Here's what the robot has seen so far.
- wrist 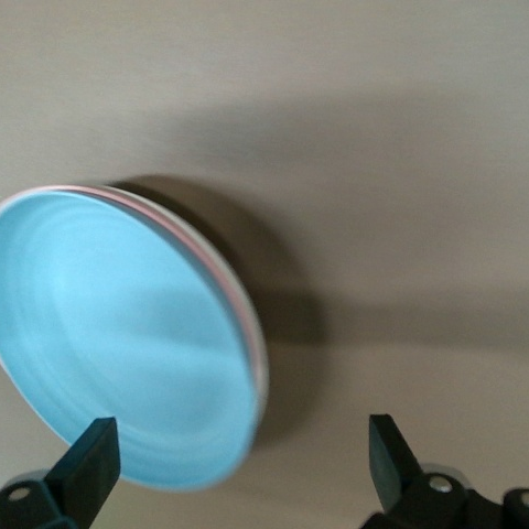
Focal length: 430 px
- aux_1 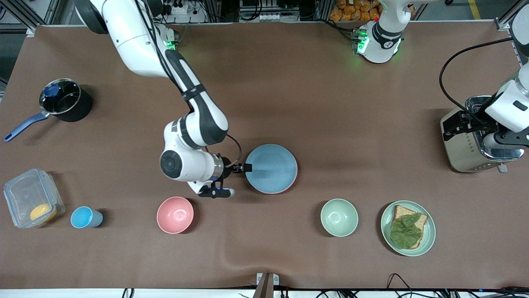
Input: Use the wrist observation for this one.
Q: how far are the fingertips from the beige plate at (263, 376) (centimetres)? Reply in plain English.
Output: Close to 6.7 cm.
